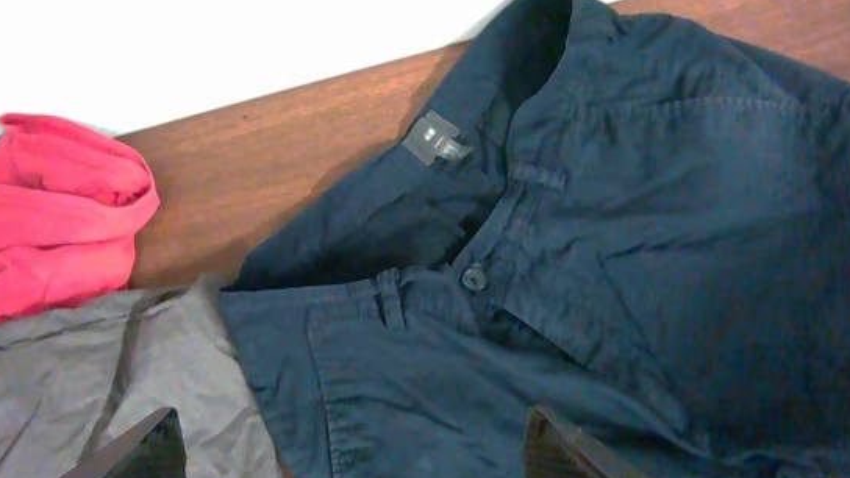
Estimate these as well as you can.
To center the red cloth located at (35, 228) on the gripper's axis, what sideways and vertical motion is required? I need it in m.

Left: 0.249 metres; down: 0.081 metres.

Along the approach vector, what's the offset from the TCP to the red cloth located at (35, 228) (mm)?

287 millimetres.

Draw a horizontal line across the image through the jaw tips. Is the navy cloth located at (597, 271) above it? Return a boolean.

True.

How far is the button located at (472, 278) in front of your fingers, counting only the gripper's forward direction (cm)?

23.3 centimetres.

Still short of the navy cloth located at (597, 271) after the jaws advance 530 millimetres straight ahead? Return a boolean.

False

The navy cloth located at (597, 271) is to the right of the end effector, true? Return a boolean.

True

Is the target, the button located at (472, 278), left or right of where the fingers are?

Right.

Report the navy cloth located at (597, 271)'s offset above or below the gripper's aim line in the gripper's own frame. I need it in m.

Down: 0.091 metres.

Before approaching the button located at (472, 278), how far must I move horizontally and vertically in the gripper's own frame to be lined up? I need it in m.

Right: 0.079 metres; down: 0.095 metres.

